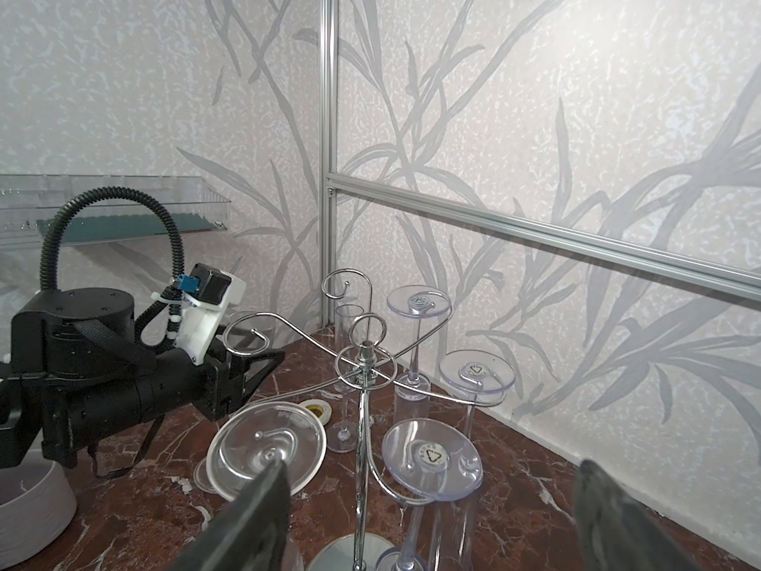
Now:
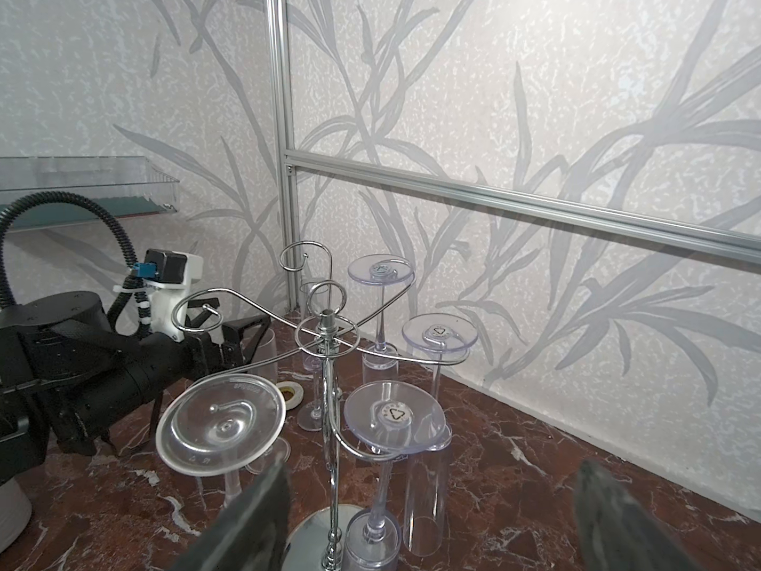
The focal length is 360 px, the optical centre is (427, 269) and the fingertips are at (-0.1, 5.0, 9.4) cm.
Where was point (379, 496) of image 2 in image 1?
[409, 535]
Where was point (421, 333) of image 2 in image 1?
[457, 370]
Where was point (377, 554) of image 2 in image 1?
out of view
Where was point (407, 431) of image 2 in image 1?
[442, 476]
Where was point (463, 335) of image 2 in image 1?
[500, 376]
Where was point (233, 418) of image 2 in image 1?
[276, 446]
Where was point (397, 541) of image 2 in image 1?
out of view
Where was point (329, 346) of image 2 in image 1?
[366, 377]
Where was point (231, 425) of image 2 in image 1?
[274, 454]
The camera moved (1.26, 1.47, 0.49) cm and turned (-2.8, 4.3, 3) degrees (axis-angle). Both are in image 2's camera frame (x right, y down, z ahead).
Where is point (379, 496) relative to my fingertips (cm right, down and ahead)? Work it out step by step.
Match in image 1: (409, 535)
Lens distortion: small
With the camera's turn undone = (409, 535) rotated by (2.8, -4.3, -3) degrees = (396, 511)
Shift in x = 396 - 379 = 17 px
Pixels from centre = 396 - 427 = -31 px
Depth = (focal length · move right - pixels from centre · move ahead) / shift = (360 · 1.26 - (-31) · 0.49) / 17 = (453.6 - (-15.19)) / 17 = 468.79 / 17 = 27.6 cm
Right of the camera ≈ -3.6 cm
Down from the camera ≈ 16.3 cm
From the fingertips = (right, down, depth) - fingertips = (-3.6, 16.3, 27.6) - (-0.1, 5.0, 9.4) = (-3.5, 11.3, 18.2) cm
Between the fingers? no
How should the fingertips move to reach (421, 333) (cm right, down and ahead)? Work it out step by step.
Match in image 1: (457, 370)
Lens distortion: small, but non-square pixels can throw off triangulation
Depth by eye ≈ 33.8 cm
Right of the camera ≈ -0.5 cm
Down from the camera ≈ 5.6 cm
From the fingertips = (right, down, depth) - fingertips = (-0.5, 5.6, 33.8) - (-0.1, 5.0, 9.4) = (-0.4, 0.6, 24.4) cm
Between the fingers? no
